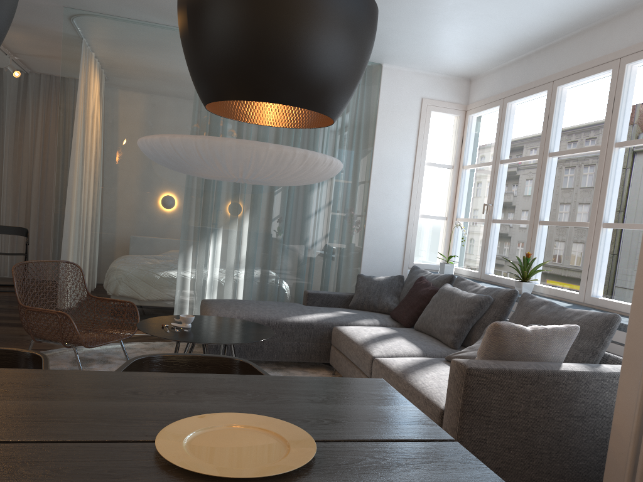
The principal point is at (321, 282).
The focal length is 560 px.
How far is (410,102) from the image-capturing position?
552 centimetres

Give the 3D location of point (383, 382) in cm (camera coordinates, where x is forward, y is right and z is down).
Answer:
(190, 21, 34)

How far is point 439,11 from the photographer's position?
3999 mm

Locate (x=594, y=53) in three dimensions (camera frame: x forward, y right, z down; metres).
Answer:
(3.92, 1.93, -1.62)

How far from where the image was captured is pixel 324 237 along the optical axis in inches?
216

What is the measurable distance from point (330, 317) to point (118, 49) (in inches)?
116

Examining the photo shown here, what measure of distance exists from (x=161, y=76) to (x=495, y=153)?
3.09 m

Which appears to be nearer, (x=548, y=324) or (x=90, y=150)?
(x=548, y=324)

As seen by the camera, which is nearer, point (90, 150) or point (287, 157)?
point (287, 157)

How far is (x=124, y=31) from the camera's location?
4810 mm

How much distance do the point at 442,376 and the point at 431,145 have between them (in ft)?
102

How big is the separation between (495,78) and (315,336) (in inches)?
117

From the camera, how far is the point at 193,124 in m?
5.05

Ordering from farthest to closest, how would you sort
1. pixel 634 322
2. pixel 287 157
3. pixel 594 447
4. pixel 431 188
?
pixel 431 188
pixel 287 157
pixel 594 447
pixel 634 322

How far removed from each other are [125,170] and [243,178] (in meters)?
1.71

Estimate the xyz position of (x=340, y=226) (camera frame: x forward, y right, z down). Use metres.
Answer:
(5.50, 0.19, -0.55)

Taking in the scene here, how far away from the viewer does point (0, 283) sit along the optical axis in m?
7.28

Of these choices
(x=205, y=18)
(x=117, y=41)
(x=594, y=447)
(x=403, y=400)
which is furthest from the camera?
(x=117, y=41)

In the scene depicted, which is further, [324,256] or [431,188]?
[431,188]

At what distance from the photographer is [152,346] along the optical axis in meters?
4.75

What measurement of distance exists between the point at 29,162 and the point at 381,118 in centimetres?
487

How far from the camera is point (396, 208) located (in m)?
5.62

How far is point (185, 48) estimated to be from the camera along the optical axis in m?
1.09
